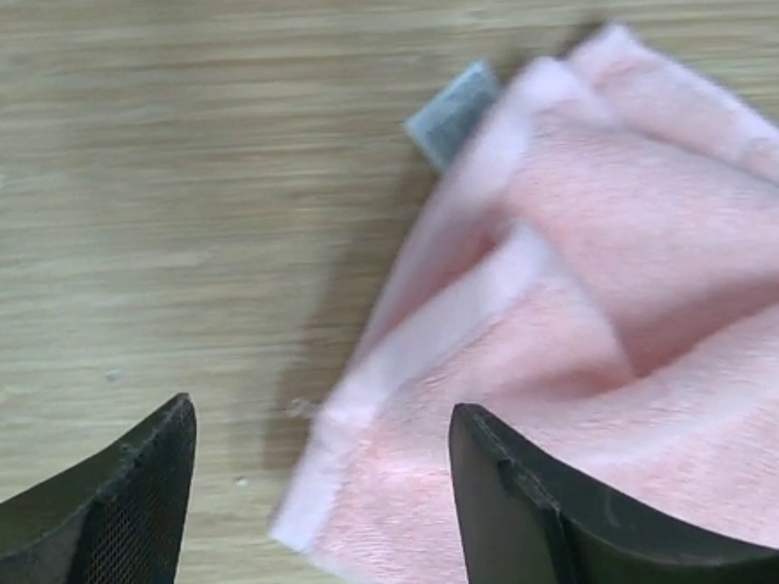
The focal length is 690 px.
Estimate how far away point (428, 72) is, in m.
0.207
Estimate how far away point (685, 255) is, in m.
0.210
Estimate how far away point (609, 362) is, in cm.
20.7
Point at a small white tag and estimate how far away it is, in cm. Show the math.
Position in the image: (441, 127)
Endpoints: (422, 148), (495, 75)
Size in pixels = sqrt((495 - 422)**2 + (148 - 75)**2) = 103 px
Physical size ~ 3.1 cm
Depth = focal length * physical size / size in pixels = 690 * 3.1 / 103 = 20.8 cm
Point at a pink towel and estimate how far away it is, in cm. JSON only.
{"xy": [636, 274], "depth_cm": 21.2}
